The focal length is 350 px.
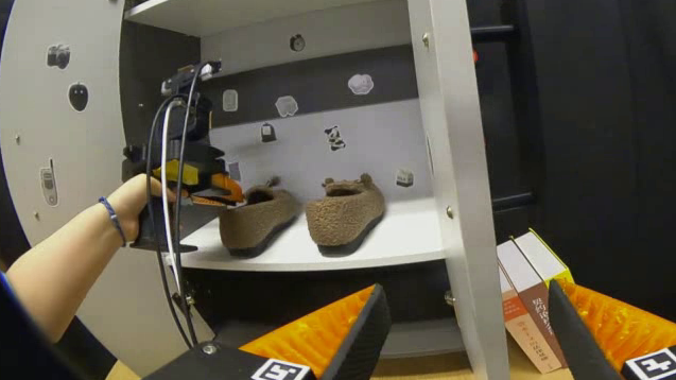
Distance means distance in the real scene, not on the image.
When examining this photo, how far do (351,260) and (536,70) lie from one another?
2.181 feet

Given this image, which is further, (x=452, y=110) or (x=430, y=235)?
(x=430, y=235)

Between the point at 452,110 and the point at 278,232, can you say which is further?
the point at 278,232

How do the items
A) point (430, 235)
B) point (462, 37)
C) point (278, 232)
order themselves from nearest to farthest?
point (462, 37)
point (430, 235)
point (278, 232)

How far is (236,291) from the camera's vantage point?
81.2 cm

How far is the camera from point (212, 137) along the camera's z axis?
0.762 metres

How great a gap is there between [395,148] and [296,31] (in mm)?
357

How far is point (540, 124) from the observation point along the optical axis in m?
0.697

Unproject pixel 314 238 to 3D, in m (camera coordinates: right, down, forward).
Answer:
(-0.036, 0.077, 0.478)

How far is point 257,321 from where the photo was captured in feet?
2.263

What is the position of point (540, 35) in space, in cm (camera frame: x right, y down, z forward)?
(48.6, -43.4, 64.6)

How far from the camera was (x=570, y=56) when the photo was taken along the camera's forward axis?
638 millimetres

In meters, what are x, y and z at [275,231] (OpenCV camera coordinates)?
(-0.115, 0.086, 0.601)

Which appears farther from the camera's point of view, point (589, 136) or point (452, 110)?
point (589, 136)

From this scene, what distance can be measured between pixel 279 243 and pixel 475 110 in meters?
0.486

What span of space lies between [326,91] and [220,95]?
0.851ft

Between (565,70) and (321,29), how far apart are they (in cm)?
61.2

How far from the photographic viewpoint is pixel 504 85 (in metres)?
0.699

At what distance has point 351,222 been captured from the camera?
0.474 metres

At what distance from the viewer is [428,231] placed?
19.24 inches

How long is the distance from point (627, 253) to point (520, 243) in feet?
1.964

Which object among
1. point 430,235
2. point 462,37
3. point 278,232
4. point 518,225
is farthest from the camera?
point 518,225

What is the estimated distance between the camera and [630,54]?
1.922 ft
